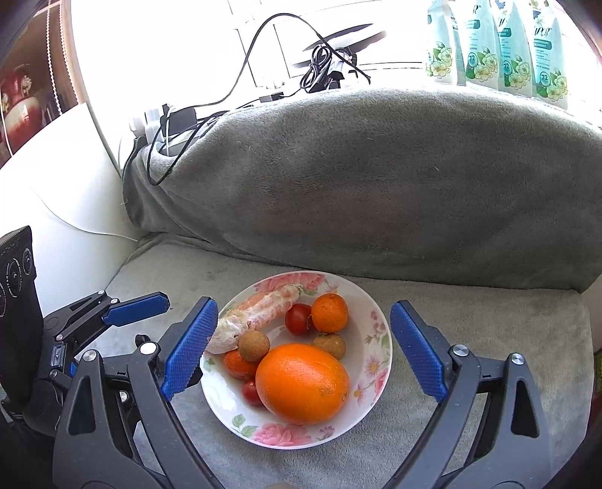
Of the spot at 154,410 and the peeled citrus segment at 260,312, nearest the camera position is the spot at 154,410.
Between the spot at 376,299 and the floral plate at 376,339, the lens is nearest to the floral plate at 376,339.
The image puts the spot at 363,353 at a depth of 0.178 m.
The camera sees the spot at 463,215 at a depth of 0.161 m.
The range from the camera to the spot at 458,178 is 0.143 m.
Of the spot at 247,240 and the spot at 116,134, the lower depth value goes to the spot at 247,240.
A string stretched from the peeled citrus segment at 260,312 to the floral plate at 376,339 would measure 0.103 m.
